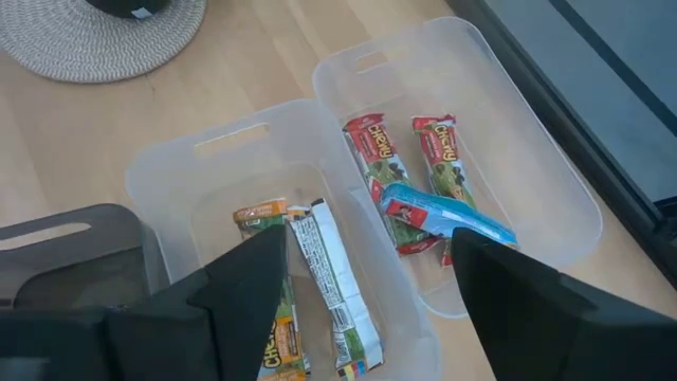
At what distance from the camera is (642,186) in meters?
0.306

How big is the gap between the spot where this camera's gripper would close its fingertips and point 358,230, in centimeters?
17.6

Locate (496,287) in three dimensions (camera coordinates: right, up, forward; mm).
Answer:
(38, -23, 82)

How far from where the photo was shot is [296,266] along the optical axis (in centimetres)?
27.8

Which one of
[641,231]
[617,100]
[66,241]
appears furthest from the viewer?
[617,100]

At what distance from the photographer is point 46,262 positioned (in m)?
0.247

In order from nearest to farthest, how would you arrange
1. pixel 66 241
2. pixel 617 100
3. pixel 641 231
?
pixel 66 241 < pixel 641 231 < pixel 617 100

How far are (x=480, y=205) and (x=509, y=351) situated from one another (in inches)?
9.64

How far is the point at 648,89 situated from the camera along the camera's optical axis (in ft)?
4.416

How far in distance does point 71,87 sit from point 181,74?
99 mm

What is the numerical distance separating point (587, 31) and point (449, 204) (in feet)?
5.438

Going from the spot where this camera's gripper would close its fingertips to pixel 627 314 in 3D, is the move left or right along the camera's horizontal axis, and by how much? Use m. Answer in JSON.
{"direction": "right", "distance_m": 0.039}

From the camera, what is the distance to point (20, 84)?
0.311 meters

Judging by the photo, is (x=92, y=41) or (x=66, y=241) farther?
(x=92, y=41)

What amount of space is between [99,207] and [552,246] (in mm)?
344

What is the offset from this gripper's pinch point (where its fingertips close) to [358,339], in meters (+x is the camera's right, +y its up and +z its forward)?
(0.005, -0.087, 0.134)

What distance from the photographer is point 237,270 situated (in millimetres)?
75

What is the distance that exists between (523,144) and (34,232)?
397mm

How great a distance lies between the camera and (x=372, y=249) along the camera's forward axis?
276 mm

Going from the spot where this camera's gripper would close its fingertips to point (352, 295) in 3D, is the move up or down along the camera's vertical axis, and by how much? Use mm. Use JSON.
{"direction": "down", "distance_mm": 58}

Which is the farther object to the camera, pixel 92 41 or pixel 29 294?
pixel 92 41

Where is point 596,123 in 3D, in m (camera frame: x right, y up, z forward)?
(0.945, 0.243, 1.238)

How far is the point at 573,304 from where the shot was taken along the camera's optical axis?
6.2 centimetres

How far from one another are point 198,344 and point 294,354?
0.682ft

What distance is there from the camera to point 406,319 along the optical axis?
0.261 metres

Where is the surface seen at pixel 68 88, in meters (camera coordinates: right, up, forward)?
(-0.248, 0.094, 0.313)

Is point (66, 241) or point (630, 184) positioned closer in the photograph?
point (66, 241)
